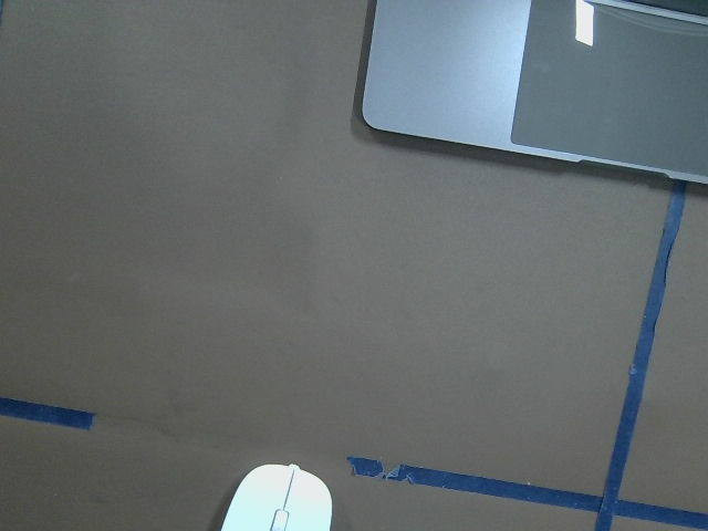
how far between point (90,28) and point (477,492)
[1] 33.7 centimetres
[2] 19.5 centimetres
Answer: 1
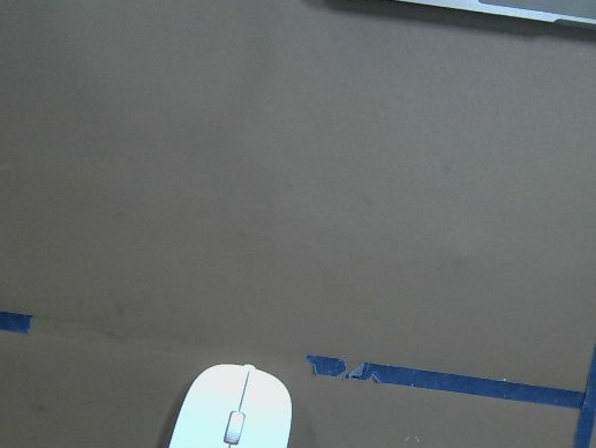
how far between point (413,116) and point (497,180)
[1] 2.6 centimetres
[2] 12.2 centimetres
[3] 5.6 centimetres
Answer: 3
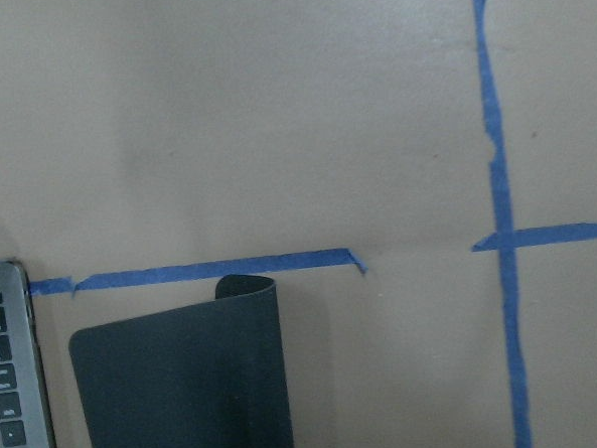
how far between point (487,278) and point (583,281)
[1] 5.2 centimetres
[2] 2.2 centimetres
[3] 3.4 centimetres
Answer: 1
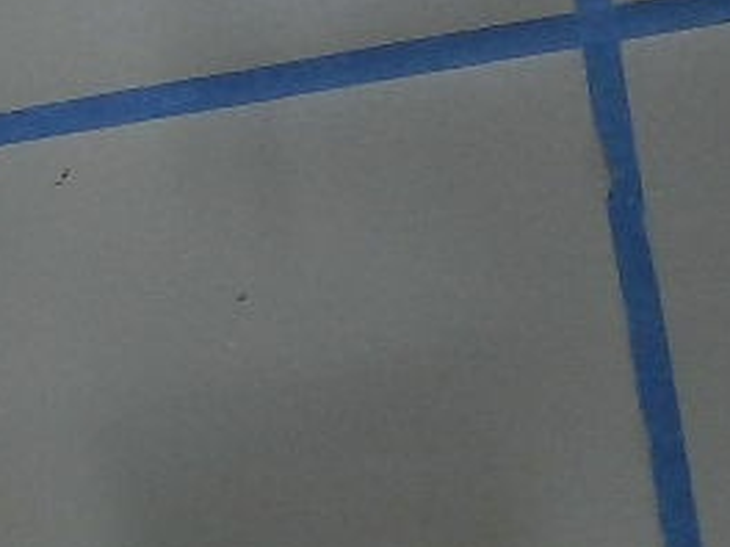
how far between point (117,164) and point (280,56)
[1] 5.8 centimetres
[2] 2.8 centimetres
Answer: 1
